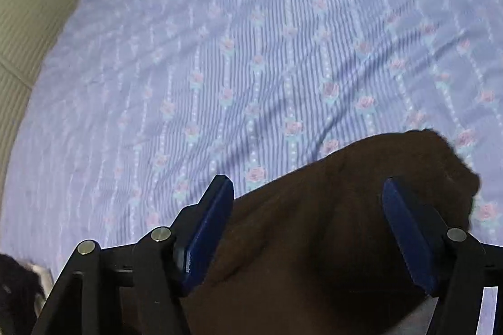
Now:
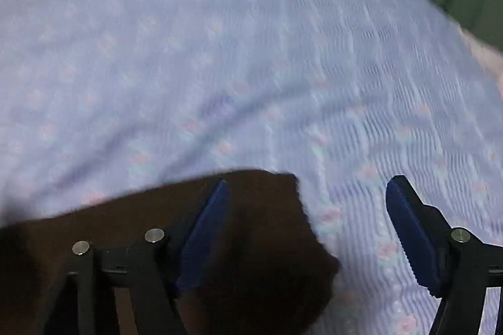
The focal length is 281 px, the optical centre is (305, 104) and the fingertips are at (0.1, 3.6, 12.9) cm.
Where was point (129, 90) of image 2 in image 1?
[263, 75]
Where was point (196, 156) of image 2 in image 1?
[344, 114]
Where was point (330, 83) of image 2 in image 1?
[436, 27]
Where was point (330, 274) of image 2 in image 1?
[472, 189]
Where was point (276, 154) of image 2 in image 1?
[410, 96]
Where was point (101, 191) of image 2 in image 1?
[262, 166]
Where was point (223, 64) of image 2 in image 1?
[341, 31]
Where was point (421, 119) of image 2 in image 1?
out of view
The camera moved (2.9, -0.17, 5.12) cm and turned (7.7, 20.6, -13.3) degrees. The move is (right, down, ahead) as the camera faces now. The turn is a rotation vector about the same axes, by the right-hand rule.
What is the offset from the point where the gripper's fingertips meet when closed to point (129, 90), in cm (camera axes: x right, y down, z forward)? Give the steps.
Match in image 1: (263, 75)
Lens distortion: too large to triangulate
Estimated depth: about 28.7 cm
Right of the camera: about -21.0 cm
Down from the camera: about -1.7 cm
Offset = (right, down, depth) - fingertips = (-21.0, -1.7, 28.7) - (0.1, 3.6, 12.9) = (-21.1, -5.3, 15.8) cm
Would the fingertips close on that exact spot? no
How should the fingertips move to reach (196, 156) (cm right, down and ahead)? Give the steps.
Match in image 1: (344, 114)
Lens distortion: too large to triangulate
Estimated depth: about 25.7 cm
Right of the camera: about -10.7 cm
Down from the camera: about 5.1 cm
Offset = (right, down, depth) - fingertips = (-10.7, 5.1, 25.7) - (0.1, 3.6, 12.9) = (-10.8, 1.5, 12.8) cm
Would the fingertips close on that exact spot? no
